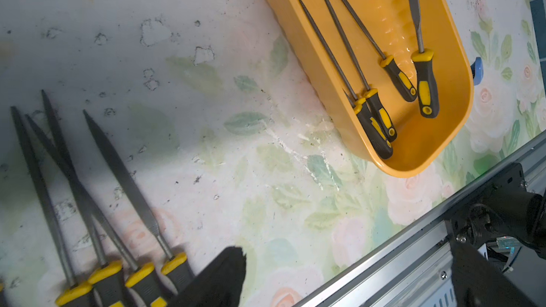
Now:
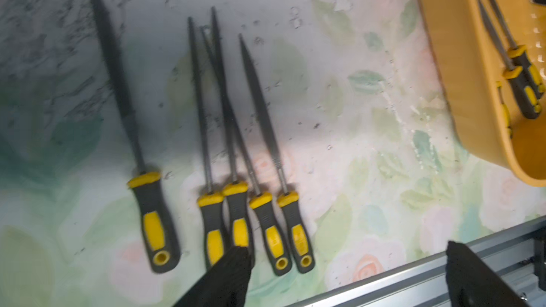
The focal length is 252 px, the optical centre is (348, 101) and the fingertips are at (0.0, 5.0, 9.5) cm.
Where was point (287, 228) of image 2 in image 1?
[178, 294]
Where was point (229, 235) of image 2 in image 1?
out of view
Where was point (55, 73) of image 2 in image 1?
out of view
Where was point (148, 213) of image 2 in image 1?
out of view
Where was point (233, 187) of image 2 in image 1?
[102, 272]
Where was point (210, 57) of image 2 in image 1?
[45, 143]
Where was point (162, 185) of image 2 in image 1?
[8, 295]
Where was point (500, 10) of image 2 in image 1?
[366, 27]
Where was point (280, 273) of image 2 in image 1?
out of view
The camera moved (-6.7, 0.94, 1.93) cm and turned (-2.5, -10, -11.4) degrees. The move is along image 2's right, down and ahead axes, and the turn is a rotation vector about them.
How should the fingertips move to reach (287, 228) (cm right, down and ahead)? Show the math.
Same point in image 1: (178, 294)
Lens distortion: small
Corrected for the turn = (178, 294) rotated by (2.5, 10, 11.4) degrees = (211, 231)
Parallax in x = 211 - 287 = -76 px
Pixels from centre = 211 - 348 = -137 px
Depth = (focal length * move right - pixels from centre * move ahead) / parallax = (252 * (-6.7) - (-137) * 1.93) / (-76) = (-1688.4 - (-264.41)) / (-76) = -1423.99 / (-76) = 18.7 cm
Right of the camera ≈ -4.6 cm
Down from the camera ≈ 8.9 cm
Offset = (right, down, depth) - fingertips = (-4.6, 8.9, 18.7) - (0.0, 5.0, 9.5) = (-4.6, 3.9, 9.2) cm
Between the fingers? no
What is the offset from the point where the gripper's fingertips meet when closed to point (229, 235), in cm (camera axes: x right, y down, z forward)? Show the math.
Same point in image 1: out of view, so can't triangulate
Depth by eye ≈ 17.7 cm
Right of the camera ≈ -8.4 cm
Down from the camera ≈ 8.8 cm
Offset = (right, down, depth) - fingertips = (-8.4, 8.8, 17.7) - (0.0, 5.0, 9.5) = (-8.4, 3.8, 8.2) cm
Between the fingers? no
